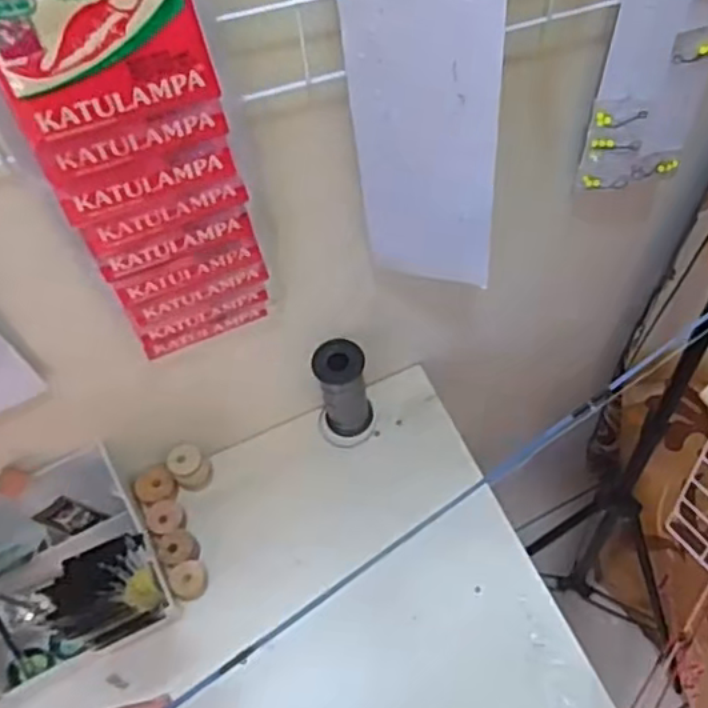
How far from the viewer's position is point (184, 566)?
0.774 metres

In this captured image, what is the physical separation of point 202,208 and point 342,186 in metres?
0.123

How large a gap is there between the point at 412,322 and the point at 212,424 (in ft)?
0.713

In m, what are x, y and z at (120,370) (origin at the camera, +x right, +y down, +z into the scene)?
(-0.179, 0.010, 0.680)

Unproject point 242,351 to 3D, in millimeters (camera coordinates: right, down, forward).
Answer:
(-92, -4, 721)

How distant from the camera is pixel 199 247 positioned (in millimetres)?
564

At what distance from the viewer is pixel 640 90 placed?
597 millimetres

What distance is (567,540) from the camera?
1383 mm

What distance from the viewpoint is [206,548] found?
789 millimetres

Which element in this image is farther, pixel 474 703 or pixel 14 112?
pixel 474 703

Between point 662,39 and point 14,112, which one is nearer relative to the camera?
point 14,112

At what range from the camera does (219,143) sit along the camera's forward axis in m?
0.494

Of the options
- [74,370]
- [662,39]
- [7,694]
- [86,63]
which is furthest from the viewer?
[7,694]

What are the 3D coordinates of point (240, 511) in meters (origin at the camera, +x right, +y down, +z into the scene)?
(-0.102, 0.150, 0.811)

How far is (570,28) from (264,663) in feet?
1.918

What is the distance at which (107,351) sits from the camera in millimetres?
660

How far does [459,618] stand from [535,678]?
8.6cm

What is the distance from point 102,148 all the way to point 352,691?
19.92 inches

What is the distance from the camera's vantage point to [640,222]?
0.815 m

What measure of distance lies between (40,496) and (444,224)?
0.421 m

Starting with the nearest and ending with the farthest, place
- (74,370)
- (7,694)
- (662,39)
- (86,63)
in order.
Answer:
(86,63) < (662,39) < (74,370) < (7,694)

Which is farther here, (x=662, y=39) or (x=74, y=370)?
(x=74, y=370)

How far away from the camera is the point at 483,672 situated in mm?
719
